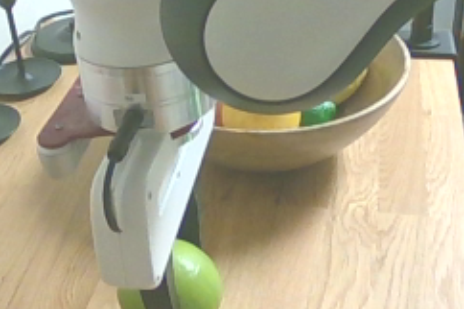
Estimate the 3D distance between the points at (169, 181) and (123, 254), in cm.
6.2
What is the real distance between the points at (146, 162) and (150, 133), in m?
0.031
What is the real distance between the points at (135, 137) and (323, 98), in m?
0.135
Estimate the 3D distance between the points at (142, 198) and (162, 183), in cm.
4.2
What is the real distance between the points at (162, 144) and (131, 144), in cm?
2.2
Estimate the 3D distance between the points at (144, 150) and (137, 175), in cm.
2.4
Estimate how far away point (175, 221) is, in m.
0.490
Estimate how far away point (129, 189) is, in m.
0.428
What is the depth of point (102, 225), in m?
0.435
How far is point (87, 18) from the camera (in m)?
0.443
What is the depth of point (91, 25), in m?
0.444
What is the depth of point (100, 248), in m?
0.441
